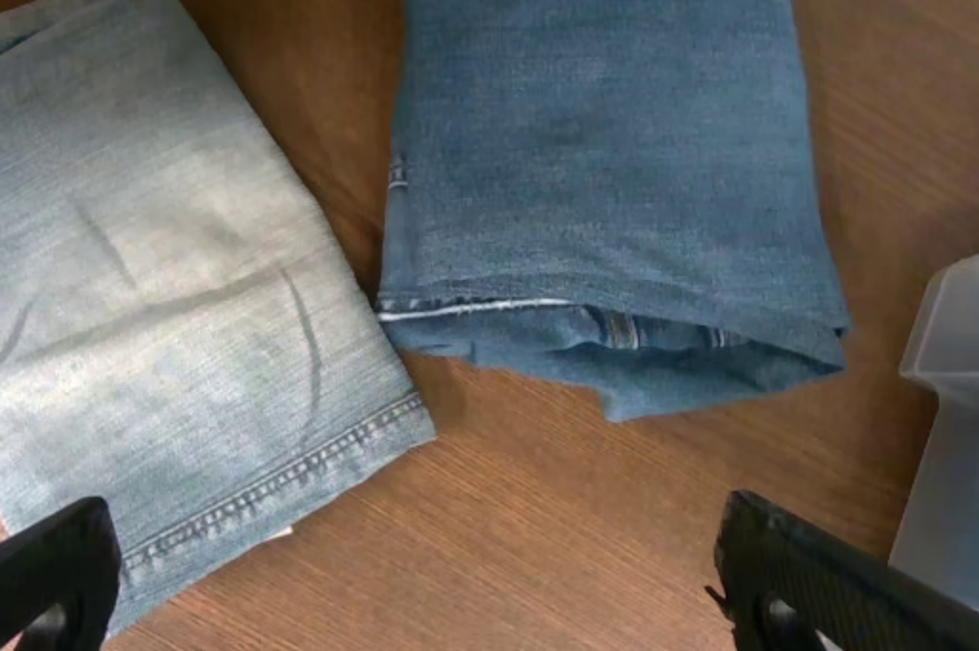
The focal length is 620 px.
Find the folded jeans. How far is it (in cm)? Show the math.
Position in the image: (602, 157)
Opposite edges: (389, 194), (816, 194)
Apparent size = 816 - 389 = 427 px
True size ≈ 18.2 cm
Distance from the camera = focal length * true size / apparent size = 620 * 18.2 / 427 = 26.4 cm
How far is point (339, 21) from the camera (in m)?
0.320
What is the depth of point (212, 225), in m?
0.262
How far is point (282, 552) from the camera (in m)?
0.275
